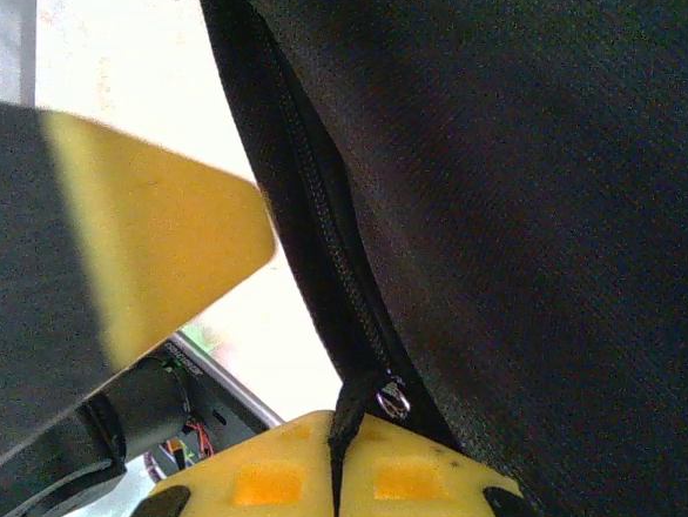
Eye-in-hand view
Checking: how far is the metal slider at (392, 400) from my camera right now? about 10.4 centimetres
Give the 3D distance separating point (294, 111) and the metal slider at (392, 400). about 7.3 centimetres
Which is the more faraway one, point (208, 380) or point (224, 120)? point (208, 380)
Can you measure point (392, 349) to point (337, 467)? about 4.0 centimetres
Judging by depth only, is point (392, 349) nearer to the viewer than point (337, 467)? no
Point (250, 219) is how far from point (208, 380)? about 29.6 centimetres
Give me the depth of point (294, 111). about 11.5 centimetres
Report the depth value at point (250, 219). about 8.2 centimetres
